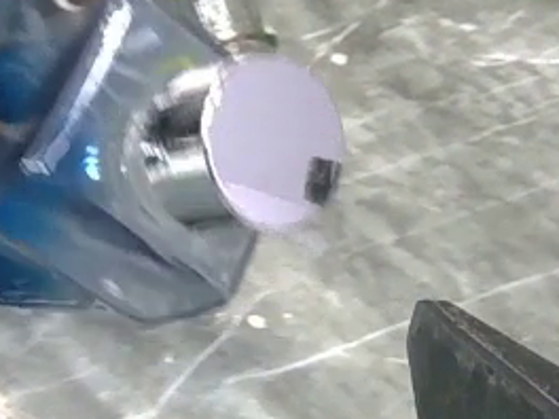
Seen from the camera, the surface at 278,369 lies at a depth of 44.3 cm.
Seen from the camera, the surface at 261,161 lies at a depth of 17.3 cm.
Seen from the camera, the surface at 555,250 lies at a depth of 44.3 cm.
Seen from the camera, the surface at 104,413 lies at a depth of 44.8 cm.
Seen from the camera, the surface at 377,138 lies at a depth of 46.9 cm.
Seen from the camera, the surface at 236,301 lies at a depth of 45.4 cm.
